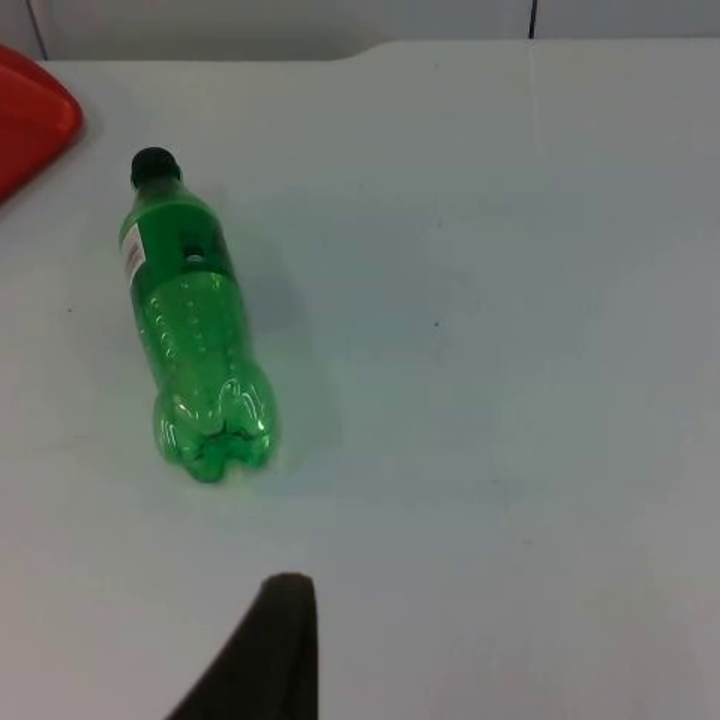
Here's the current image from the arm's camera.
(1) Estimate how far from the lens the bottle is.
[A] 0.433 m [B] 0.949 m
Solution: [A] 0.433 m
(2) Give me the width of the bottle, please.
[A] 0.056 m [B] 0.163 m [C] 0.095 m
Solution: [A] 0.056 m
